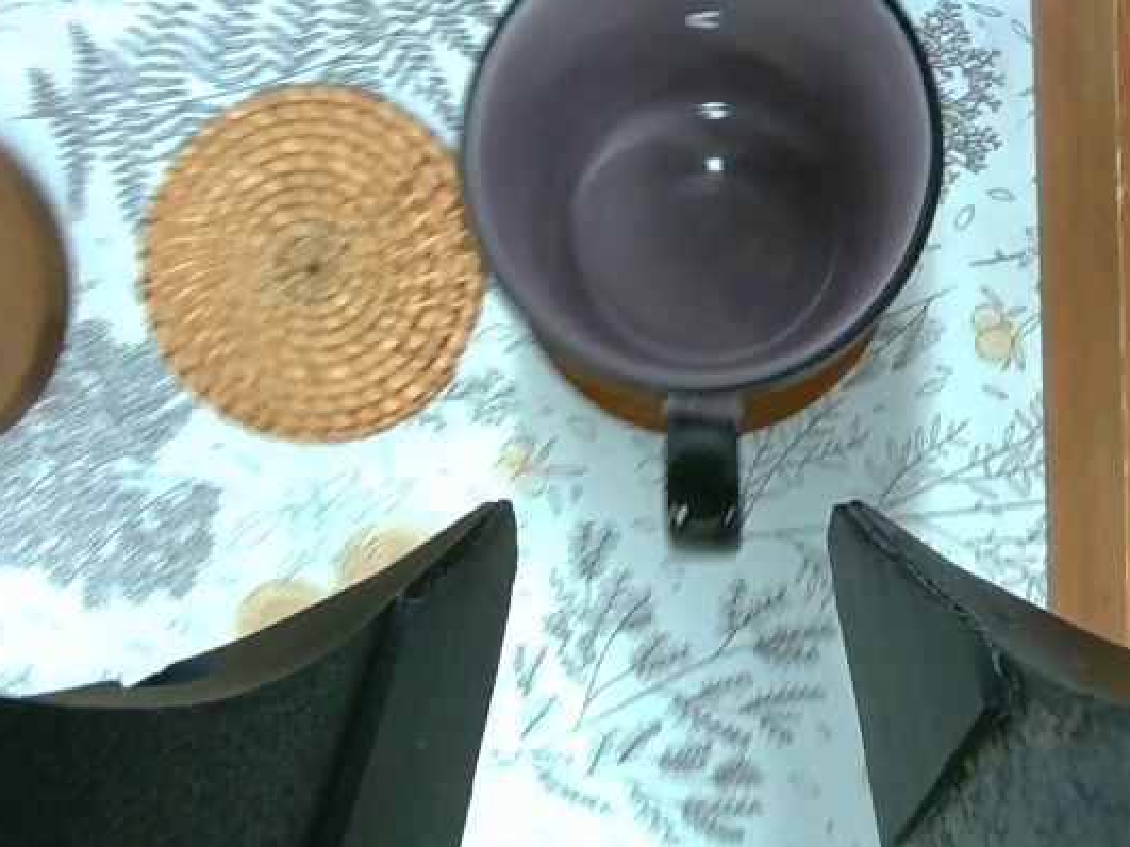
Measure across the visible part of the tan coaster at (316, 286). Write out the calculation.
Real span ≈ 10.6 cm
Edges: (264, 94), (351, 437)
Span in pixels = √((351 − 264)² + (437 − 94)²) = 354 px
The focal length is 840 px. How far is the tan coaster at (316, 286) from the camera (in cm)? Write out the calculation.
Distance = focal length × real span / span in pixels = 840 × 10.6 / 354 = 25.2 cm
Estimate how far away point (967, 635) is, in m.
0.086
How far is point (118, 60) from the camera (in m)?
0.254
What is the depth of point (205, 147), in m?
0.249
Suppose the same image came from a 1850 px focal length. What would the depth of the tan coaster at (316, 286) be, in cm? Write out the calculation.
Distance = focal length × real span / span in pixels = 1850 × 10.6 / 354 = 55.4 cm
